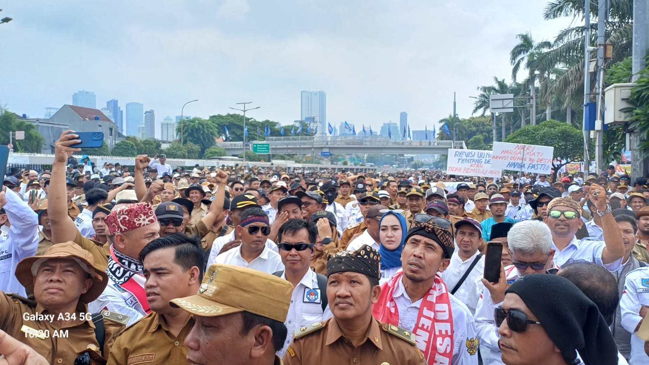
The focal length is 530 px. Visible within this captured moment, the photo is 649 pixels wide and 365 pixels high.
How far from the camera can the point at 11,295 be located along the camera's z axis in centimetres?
314

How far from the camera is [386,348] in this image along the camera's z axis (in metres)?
3.13

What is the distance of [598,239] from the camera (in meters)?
6.45

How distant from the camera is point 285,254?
4410 millimetres

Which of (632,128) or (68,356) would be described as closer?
(68,356)

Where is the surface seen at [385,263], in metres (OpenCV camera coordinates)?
(0.59, 0.78, 5.13)

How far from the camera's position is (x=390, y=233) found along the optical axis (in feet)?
17.0

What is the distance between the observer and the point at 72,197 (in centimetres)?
959

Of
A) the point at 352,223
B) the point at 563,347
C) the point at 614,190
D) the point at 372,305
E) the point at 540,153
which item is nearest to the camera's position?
the point at 563,347

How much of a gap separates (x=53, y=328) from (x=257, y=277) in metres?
1.35

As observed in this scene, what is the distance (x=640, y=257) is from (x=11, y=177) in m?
11.4

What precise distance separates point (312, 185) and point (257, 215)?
373 inches

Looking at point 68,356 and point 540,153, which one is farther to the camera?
point 540,153

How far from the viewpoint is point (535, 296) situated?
99.6 inches

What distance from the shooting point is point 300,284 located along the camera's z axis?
4.19 m

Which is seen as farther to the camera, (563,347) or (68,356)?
(68,356)

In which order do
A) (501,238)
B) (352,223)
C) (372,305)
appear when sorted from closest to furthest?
(372,305)
(501,238)
(352,223)

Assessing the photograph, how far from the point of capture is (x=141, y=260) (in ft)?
11.6

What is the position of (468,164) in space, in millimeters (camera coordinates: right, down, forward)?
(5151, -632, 19016)

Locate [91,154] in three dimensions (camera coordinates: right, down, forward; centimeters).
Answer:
(-1778, -215, 4044)

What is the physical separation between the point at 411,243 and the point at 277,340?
158 cm

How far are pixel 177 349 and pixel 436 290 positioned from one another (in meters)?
1.83

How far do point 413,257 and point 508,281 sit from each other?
120 centimetres
